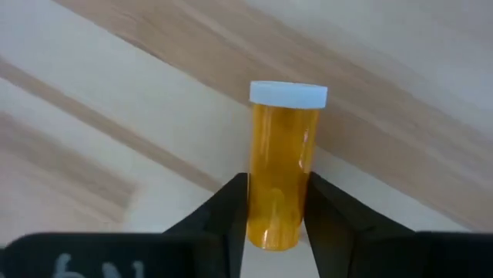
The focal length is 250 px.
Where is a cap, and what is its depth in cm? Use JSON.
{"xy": [289, 95], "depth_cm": 7.7}
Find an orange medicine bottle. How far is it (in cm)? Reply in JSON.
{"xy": [283, 165], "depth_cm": 8.6}
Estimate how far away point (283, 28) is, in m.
0.097
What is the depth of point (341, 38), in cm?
9.6
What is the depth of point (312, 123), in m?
0.085
